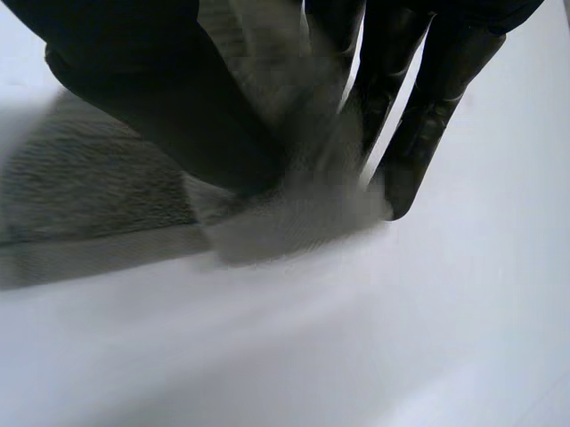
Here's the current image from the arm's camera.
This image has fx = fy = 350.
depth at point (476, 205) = 34.7cm
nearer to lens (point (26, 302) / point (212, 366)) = point (26, 302)
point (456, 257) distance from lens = 31.6cm
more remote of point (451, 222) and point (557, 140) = point (557, 140)
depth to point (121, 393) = 16.1cm
